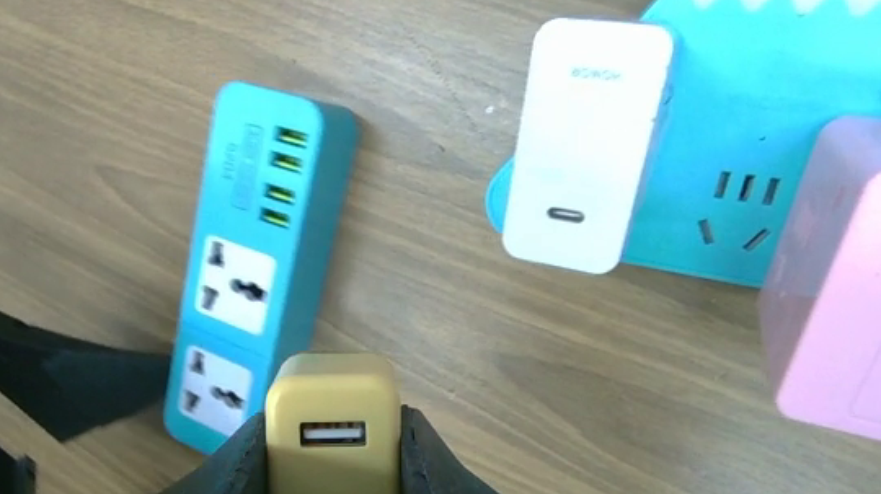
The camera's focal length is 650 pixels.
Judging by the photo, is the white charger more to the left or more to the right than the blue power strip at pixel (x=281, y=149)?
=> right
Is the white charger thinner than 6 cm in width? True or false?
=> true
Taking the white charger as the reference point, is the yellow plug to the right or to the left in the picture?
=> left
